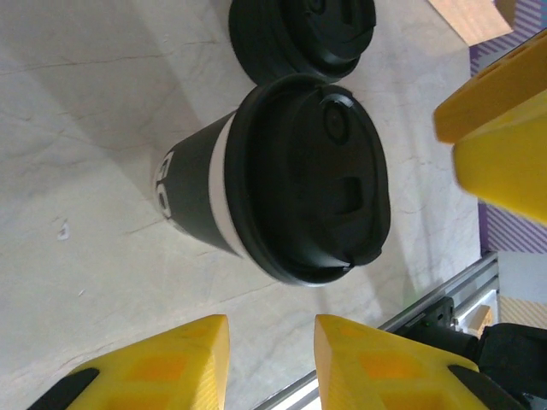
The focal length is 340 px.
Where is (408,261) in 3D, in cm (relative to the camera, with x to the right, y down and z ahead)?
(17.1, 6.8, 41.0)

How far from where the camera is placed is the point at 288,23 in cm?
20.9

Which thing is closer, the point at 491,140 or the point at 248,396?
the point at 491,140

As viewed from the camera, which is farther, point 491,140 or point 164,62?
point 164,62

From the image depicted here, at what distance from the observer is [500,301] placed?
62.3 cm

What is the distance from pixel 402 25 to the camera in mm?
401

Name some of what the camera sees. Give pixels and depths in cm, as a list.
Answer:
- takeout coffee (282, 179): 11.0 cm

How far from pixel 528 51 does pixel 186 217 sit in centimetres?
16.4

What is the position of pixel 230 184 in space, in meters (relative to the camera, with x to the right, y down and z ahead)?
(-0.013, -0.008, 0.115)

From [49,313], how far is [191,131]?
0.135 meters

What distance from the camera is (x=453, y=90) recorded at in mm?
492

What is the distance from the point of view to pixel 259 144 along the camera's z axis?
0.116 meters

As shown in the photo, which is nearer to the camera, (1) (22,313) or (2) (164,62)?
(1) (22,313)

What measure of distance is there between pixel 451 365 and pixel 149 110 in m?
0.204

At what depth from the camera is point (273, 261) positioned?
12.0 centimetres

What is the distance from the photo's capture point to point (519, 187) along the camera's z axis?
79mm

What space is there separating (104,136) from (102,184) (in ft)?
0.093

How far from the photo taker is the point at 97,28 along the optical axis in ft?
0.624
